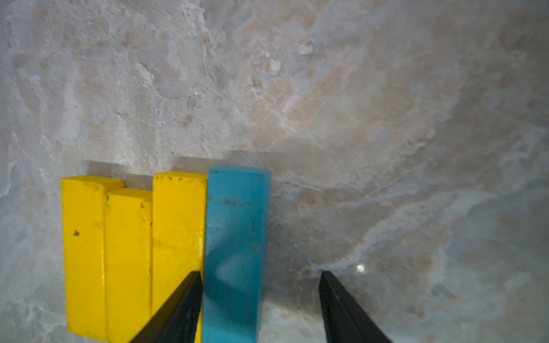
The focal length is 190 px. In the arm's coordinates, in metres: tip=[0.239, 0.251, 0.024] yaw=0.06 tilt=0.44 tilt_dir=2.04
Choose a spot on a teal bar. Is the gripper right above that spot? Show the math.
Teal bar: at (234, 237)
Spot straight below the gripper: (264, 281)
Offset right in the image ≈ -0.014 m
Offset up in the image ≈ 0.021 m
Image right, in the arm's axes = (cos(yaw), sin(yaw)) = (cos(0.06), sin(0.06)) = (0.998, 0.060)
Image up, in the arm's axes = (-sin(yaw), cos(yaw)) = (-0.060, 0.998)
Move = offset right × image right + offset up × image up = -0.014 × (0.998, 0.060) + 0.021 × (-0.060, 0.998) = (-0.015, 0.020) m
New position = tip + move = (0.239, 0.251) + (-0.015, 0.020) = (0.224, 0.271) m
Length of the move = √((-0.015)² + 0.020²) = 0.025 m
Lined up (within 0.02 m)? 0.025 ≥ 0.02, so no
